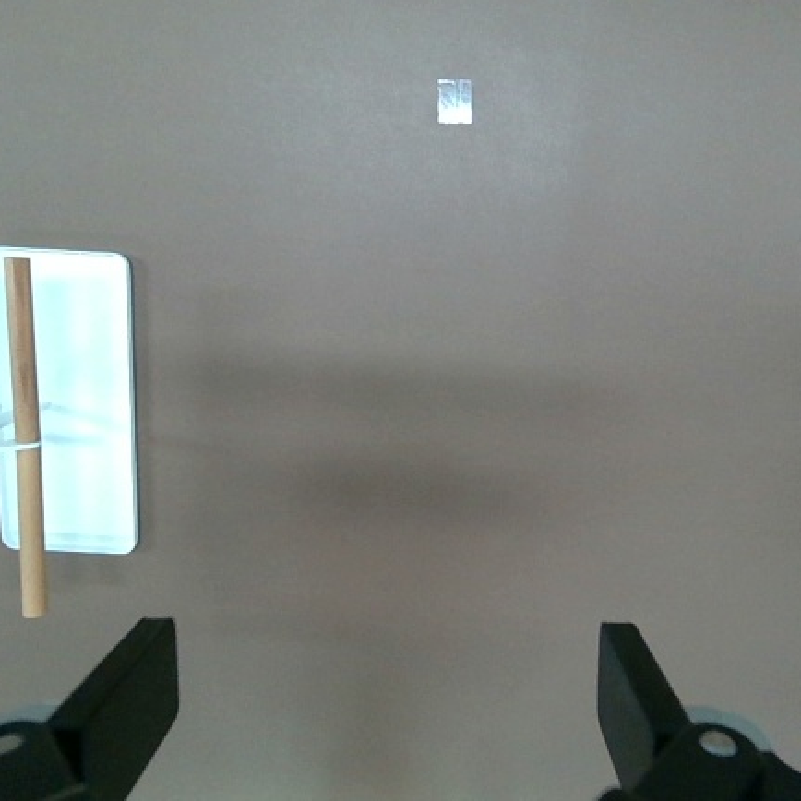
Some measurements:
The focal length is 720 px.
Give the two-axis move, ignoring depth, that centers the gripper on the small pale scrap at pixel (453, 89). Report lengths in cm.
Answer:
right by 2.2 centimetres / up by 23.0 centimetres
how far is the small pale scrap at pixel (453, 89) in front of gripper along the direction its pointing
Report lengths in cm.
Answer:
about 37.2 centimetres
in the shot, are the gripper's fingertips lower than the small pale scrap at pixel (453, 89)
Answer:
yes
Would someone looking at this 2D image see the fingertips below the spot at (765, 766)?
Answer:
no
